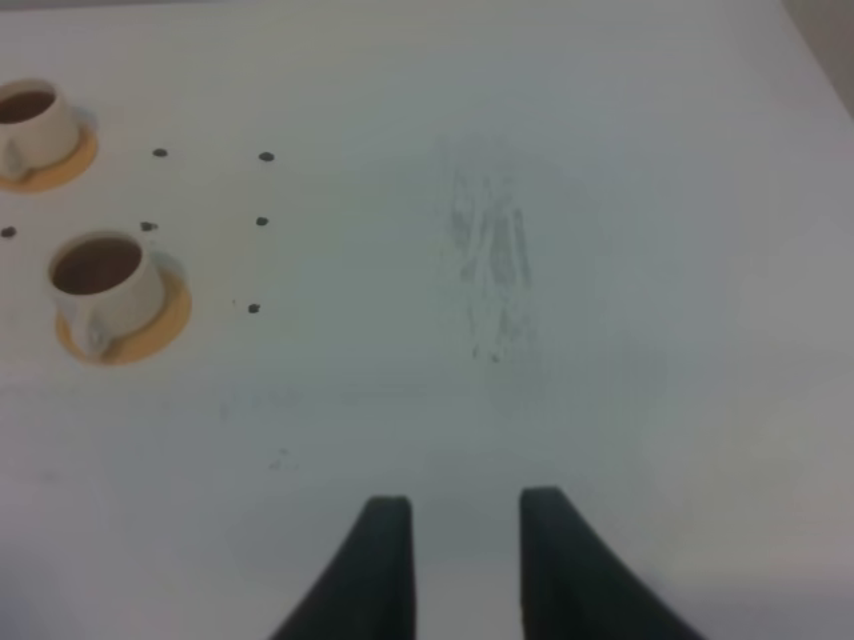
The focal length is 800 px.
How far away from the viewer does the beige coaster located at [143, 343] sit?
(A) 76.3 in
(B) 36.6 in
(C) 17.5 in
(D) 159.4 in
(C)
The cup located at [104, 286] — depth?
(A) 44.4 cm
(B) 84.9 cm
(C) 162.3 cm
(A)
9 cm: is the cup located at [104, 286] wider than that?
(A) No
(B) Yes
(A)
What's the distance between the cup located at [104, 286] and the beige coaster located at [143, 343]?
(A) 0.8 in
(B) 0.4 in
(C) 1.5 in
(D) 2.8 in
(C)
